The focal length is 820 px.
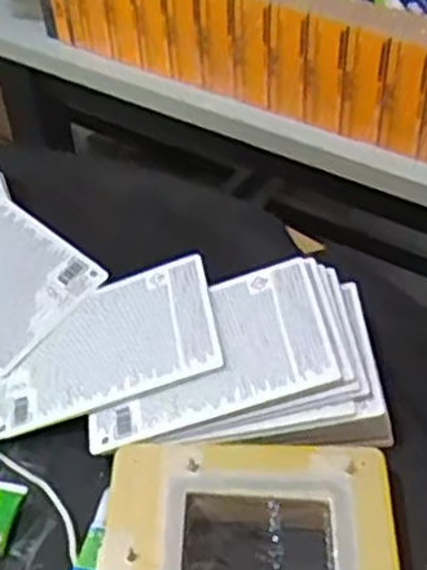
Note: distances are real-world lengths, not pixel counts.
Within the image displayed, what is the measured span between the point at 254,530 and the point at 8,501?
0.163m

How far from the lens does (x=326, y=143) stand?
76.7cm

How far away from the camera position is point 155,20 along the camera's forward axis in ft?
2.700

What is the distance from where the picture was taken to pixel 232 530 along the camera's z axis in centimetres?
47.9

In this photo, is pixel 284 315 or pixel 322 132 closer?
pixel 284 315

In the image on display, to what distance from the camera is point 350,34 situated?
0.697 m

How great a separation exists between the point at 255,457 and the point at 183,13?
470 millimetres

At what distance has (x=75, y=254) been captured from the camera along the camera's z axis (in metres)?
0.645

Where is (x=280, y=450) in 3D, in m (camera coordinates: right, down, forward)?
(0.042, 0.103, 0.510)

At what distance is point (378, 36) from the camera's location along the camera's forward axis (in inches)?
27.00

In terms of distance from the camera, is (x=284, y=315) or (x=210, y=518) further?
(x=284, y=315)

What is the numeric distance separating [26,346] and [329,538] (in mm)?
266

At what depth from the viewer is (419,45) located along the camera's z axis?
66.7 centimetres

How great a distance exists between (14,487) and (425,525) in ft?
0.867

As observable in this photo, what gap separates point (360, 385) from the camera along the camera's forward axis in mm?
521

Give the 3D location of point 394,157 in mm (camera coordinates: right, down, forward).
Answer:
(161, -113, 734)

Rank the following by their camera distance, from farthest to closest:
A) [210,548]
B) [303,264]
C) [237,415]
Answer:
[303,264], [237,415], [210,548]

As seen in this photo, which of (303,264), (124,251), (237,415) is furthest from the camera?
(124,251)

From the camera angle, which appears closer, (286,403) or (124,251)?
(286,403)

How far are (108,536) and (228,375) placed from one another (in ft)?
0.427

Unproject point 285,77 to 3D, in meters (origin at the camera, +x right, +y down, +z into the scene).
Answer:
(0.067, -0.192, 0.767)

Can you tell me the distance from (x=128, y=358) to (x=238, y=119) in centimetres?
33.4

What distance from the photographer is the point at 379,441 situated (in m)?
0.535
